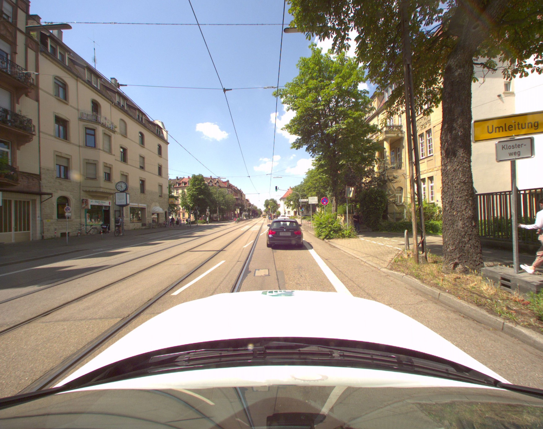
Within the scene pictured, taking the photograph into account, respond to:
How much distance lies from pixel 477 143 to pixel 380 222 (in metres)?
16.7

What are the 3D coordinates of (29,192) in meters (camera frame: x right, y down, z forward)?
(-17.54, -1.45, 14.46)

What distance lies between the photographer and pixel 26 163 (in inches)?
598

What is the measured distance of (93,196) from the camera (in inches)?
812

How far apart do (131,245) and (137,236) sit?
803cm

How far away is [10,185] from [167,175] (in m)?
23.6

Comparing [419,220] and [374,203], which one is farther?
[374,203]

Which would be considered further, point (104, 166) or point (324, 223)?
point (104, 166)

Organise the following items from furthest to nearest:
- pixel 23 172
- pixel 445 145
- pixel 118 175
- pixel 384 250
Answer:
pixel 118 175
pixel 23 172
pixel 384 250
pixel 445 145

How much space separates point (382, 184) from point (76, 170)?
98.6 ft

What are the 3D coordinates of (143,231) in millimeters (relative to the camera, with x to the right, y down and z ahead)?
(-16685, 2247, 25679)

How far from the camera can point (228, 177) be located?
37.5 metres

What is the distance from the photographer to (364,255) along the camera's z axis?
25.3 feet

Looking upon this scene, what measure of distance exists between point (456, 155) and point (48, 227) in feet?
83.4

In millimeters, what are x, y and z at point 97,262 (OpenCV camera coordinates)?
(-6664, 1835, 7599)

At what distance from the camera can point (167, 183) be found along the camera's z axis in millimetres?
37172

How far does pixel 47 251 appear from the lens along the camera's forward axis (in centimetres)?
1098

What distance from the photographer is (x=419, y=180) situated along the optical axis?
5522mm

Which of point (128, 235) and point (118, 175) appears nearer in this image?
point (128, 235)

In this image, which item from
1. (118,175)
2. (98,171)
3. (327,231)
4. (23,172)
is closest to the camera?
(327,231)

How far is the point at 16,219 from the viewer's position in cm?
1473

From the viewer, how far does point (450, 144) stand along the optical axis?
4.51m

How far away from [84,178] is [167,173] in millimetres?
18023
